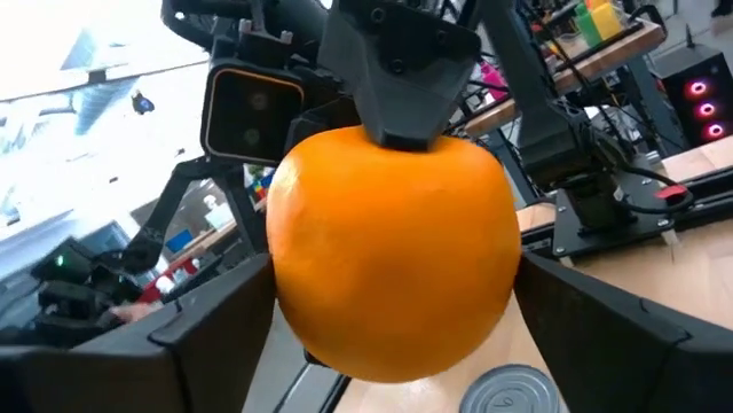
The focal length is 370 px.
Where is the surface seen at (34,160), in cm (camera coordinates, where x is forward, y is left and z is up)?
(383.2, 342.7, 45.3)

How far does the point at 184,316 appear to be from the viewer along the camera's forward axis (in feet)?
0.22

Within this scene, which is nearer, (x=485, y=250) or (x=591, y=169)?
(x=485, y=250)

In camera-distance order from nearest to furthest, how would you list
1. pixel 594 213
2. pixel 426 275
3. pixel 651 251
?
pixel 426 275, pixel 651 251, pixel 594 213

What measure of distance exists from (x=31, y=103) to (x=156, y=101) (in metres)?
1.11

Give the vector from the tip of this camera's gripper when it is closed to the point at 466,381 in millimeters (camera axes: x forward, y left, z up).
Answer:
(290, -99, -173)

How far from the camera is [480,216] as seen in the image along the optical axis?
0.307 ft

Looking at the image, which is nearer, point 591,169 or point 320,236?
point 320,236

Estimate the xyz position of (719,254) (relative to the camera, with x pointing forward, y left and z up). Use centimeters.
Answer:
(35.0, -33.7, -4.8)

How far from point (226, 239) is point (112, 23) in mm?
2239

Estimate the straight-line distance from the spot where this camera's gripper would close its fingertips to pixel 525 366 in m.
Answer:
0.28

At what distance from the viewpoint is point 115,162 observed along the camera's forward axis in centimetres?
424.7

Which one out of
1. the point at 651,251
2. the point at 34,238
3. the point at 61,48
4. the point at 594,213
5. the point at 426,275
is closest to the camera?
the point at 426,275

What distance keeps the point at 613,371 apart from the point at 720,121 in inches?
94.42

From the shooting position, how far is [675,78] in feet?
5.86

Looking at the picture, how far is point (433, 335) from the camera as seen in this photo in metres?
0.09

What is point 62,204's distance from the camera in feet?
13.21

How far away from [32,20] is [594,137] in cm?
406.0

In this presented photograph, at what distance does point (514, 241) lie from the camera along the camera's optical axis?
0.10 meters

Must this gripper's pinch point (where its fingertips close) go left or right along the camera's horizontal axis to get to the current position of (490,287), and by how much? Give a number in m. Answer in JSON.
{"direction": "right", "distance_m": 0.021}

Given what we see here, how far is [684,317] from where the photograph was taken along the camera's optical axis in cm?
6.7

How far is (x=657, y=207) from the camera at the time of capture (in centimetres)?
41.1

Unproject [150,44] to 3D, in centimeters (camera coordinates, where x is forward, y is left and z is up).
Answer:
(370.8, 215.2, 160.2)

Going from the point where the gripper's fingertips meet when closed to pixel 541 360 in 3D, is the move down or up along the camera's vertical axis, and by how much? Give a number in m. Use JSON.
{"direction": "down", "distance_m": 0.136}

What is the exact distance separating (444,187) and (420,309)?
1.20 inches

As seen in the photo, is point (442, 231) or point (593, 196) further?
point (593, 196)

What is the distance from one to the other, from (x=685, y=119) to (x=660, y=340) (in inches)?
93.59
